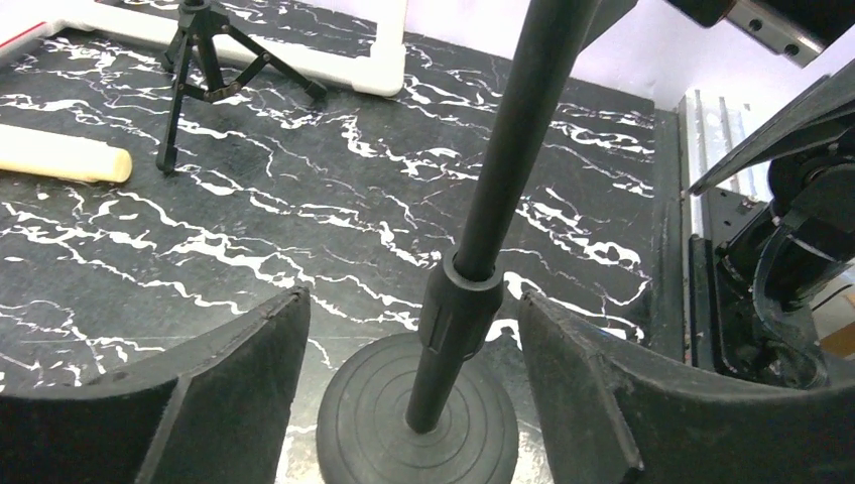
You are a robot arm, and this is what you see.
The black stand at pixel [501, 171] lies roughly 64 millimeters from the fingertips.
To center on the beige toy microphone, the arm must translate left.
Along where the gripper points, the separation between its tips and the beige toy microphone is 169 millimeters.
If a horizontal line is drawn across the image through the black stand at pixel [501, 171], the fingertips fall below it.
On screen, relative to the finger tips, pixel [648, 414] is lower.
